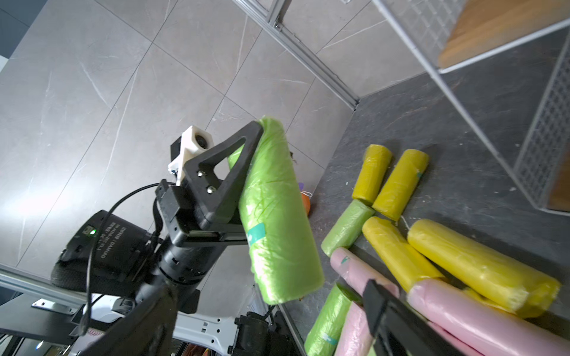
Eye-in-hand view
How wide do my fingers need to spread to hold the held green roll? -> 0.048 m.
